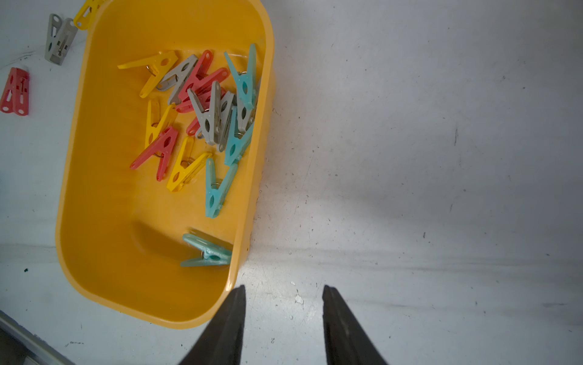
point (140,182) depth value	23.1cm
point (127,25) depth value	18.7cm
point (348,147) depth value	19.8cm
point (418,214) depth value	18.6cm
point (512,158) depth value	17.5cm
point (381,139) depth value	19.3cm
